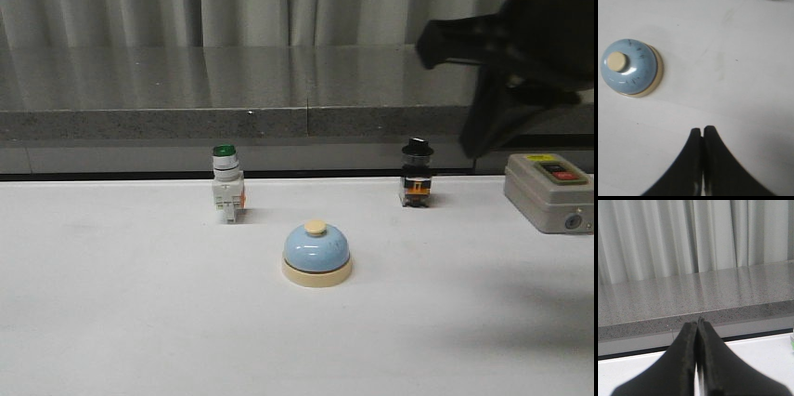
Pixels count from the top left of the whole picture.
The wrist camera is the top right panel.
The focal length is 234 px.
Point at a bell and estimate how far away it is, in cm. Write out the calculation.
Location: (629, 66)
Opposite edges: (601, 56), (661, 79)
Size in the image = sqrt((661 - 601)**2 + (79 - 56)**2) = 64 px
Actual size ~ 6.6 cm
Distance from the camera = focal length * actual size / size in the image = 234 * 6.6 / 64 = 24.1 cm
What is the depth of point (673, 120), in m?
0.258
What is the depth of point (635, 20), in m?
0.283
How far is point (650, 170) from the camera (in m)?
0.253
